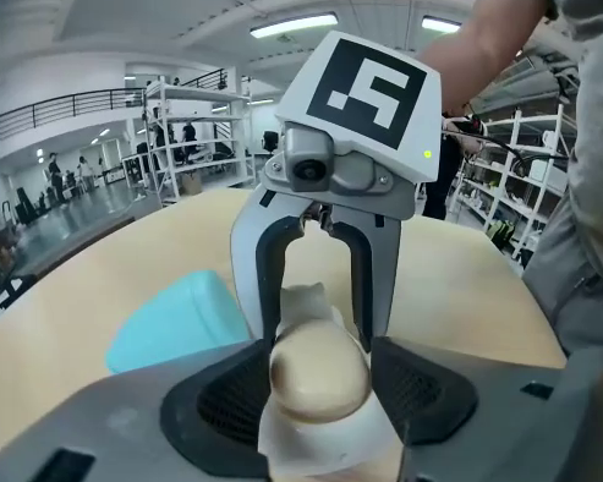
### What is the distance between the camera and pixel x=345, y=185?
4.4 inches.

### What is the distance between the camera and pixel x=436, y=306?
9.0 inches.

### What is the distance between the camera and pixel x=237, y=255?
5.1 inches.

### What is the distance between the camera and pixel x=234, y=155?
154.2 inches.

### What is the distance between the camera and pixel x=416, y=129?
3.7 inches.

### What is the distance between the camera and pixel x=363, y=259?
5.0 inches.

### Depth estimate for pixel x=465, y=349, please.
6.4 inches.

